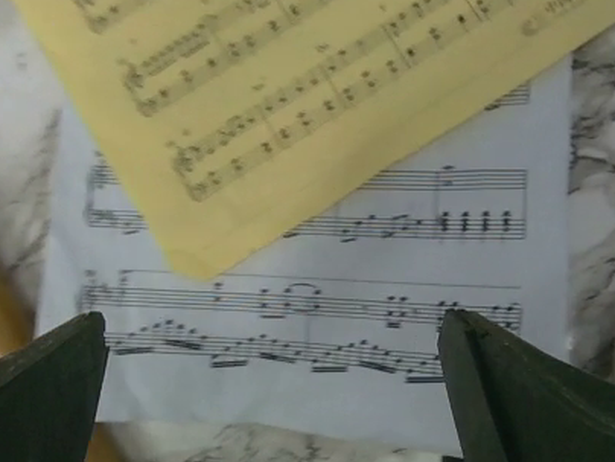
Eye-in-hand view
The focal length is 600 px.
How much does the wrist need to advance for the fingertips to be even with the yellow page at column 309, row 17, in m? 0.147 m ahead.
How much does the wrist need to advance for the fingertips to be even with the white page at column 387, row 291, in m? 0.060 m ahead.
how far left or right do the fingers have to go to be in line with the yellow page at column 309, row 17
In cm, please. Roughly 1.1 cm to the right.
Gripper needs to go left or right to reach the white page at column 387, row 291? Right for the white page at column 387, row 291.
